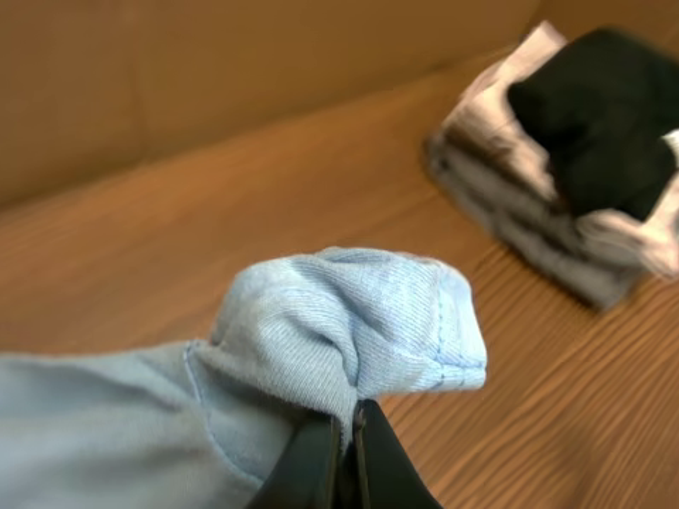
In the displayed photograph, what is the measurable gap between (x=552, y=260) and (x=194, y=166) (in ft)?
1.238

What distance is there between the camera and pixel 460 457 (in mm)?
356

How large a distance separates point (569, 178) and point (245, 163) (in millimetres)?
320

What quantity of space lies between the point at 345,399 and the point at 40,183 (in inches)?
16.04

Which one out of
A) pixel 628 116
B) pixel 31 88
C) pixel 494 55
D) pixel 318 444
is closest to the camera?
pixel 318 444

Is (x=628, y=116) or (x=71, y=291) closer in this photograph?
(x=71, y=291)

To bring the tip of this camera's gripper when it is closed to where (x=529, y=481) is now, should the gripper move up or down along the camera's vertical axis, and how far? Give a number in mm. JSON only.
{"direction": "down", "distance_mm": 146}

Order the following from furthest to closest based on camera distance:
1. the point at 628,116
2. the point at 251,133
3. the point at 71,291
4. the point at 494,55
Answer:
the point at 494,55
the point at 251,133
the point at 628,116
the point at 71,291

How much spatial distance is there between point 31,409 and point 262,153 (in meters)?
0.312

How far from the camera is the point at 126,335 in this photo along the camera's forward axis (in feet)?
1.160

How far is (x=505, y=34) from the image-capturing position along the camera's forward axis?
0.727 meters

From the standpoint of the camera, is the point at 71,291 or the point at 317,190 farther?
the point at 317,190

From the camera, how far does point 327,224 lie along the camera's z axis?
1.517ft

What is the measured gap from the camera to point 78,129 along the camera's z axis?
378 mm

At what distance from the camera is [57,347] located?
1.107ft

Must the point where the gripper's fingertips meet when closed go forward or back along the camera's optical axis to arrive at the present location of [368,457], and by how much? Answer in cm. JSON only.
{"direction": "back", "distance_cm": 2.8}

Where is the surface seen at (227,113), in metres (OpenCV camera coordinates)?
(-0.115, -0.144, 0.473)

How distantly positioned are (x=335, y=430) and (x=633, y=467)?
0.422m

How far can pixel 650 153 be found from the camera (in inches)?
16.49

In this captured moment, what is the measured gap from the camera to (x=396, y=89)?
0.628m

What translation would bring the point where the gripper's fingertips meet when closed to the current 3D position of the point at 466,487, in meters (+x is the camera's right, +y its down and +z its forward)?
(0.095, 0.142, 0.248)

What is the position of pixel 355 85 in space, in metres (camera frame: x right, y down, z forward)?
(0.021, -0.212, 0.576)

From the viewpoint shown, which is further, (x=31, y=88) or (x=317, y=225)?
(x=317, y=225)

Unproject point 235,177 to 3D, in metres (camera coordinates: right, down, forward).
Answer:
(-0.106, -0.079, 0.471)

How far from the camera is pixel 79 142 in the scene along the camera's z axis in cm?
38.8

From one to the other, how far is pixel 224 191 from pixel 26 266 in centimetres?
17.7

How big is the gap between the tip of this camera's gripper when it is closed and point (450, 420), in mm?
308
